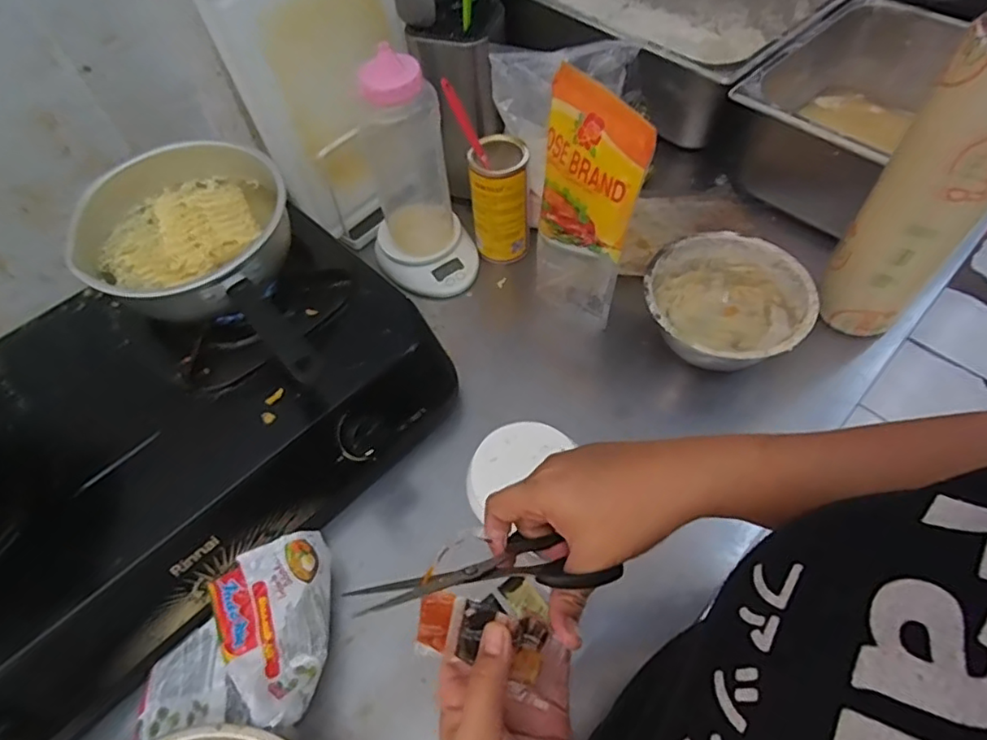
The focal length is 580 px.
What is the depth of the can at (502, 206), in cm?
72.1
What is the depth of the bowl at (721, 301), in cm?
64.8
